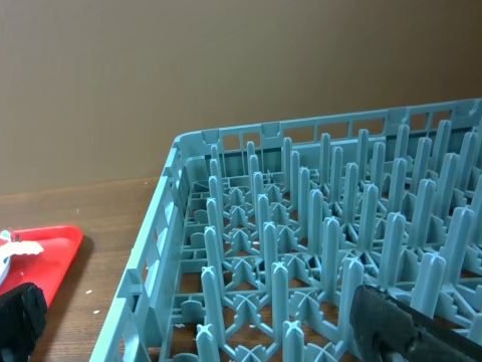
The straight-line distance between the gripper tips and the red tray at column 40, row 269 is 39 cm.
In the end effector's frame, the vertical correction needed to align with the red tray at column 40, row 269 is 21 cm down.
